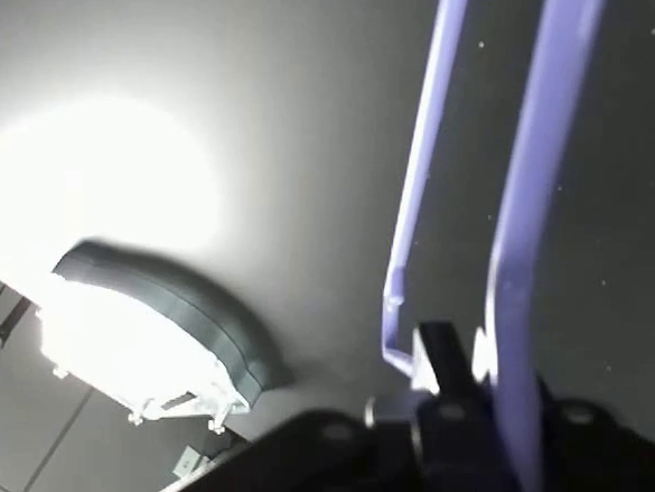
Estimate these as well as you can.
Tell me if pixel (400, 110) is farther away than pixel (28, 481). No.
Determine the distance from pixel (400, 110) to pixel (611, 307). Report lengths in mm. 135
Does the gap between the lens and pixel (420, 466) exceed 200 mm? No.
